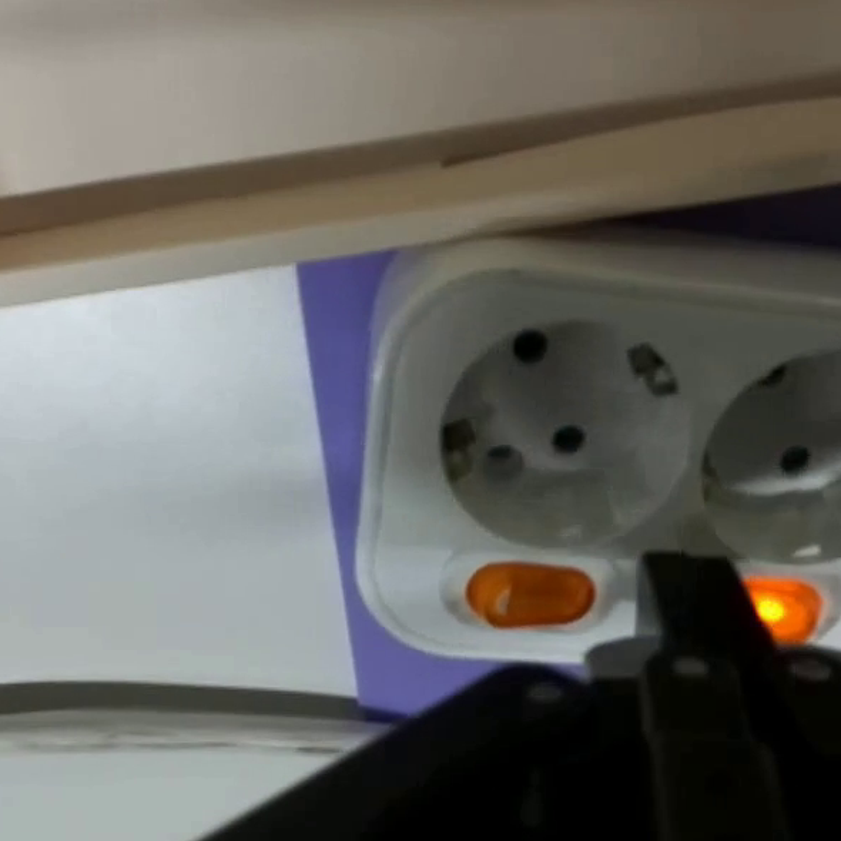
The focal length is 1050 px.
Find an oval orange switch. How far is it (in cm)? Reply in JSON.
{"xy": [520, 592], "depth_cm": 17.4}
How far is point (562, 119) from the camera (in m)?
0.17
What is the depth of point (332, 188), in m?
0.17
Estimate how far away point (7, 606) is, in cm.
21.4
